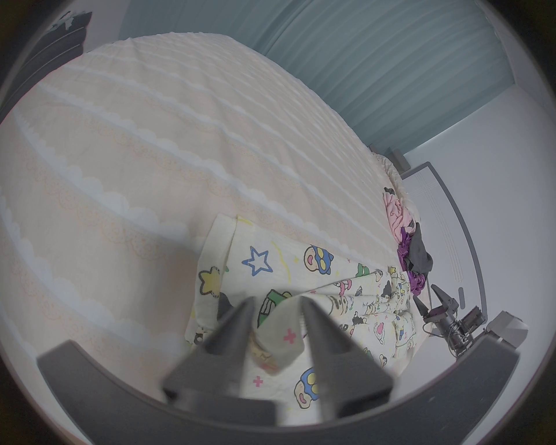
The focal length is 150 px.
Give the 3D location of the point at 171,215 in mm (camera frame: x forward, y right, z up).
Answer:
(106, -85, 6)

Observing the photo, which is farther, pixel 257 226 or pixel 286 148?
pixel 286 148

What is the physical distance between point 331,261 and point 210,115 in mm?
262

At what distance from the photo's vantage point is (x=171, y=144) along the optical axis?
126 millimetres

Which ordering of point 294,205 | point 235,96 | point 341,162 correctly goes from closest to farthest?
point 294,205 → point 235,96 → point 341,162

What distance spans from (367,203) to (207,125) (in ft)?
1.448

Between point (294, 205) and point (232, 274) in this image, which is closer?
point (232, 274)

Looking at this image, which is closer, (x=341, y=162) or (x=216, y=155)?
(x=216, y=155)

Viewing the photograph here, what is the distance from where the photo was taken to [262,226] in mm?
154

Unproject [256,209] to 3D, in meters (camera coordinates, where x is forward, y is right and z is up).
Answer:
(0.158, -0.022, 0.014)

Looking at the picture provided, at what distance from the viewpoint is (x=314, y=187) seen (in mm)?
249

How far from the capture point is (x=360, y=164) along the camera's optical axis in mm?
578

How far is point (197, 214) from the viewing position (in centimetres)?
12.0

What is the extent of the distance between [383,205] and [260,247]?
2.138ft

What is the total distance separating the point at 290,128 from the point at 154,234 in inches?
12.55

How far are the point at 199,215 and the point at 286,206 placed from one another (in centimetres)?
10.5

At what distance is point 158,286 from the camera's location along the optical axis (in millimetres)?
83

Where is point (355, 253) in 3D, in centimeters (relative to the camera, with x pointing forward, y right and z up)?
(25.0, 14.2, -5.5)

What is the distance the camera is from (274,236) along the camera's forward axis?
0.152m

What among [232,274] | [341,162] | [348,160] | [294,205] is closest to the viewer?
[232,274]

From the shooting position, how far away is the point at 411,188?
1149mm

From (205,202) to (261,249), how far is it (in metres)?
0.067

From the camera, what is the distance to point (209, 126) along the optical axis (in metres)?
0.166
